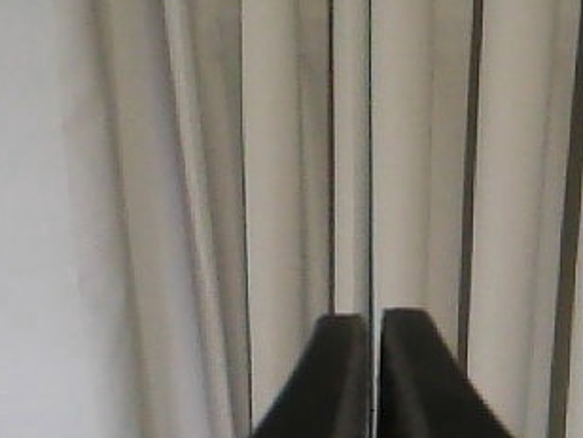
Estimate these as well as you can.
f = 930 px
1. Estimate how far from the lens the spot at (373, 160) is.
around 93.8 centimeters
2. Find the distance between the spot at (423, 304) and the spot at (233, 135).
around 27.3 centimeters
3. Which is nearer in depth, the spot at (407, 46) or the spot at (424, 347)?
the spot at (424, 347)
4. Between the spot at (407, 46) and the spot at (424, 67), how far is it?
around 2.9 centimeters
